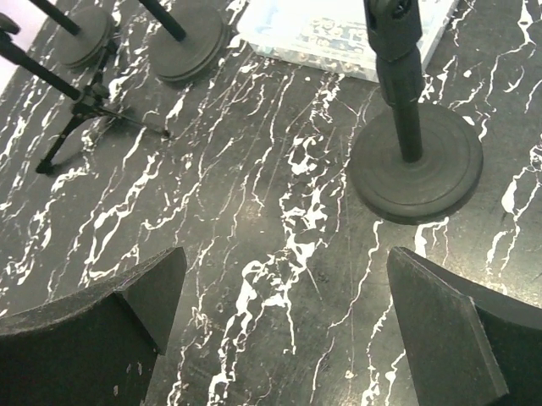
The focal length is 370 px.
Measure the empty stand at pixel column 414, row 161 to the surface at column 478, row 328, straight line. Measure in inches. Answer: Approximately 9.5 in.
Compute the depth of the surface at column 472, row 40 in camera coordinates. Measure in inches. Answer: Approximately 13.0 in.
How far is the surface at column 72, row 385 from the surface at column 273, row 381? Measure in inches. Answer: Approximately 10.4 in.
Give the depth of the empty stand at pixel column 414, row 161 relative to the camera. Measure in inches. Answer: Approximately 11.7 in.
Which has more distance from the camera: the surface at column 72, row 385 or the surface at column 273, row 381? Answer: The surface at column 273, row 381.
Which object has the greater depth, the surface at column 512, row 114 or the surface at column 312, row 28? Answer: The surface at column 312, row 28.
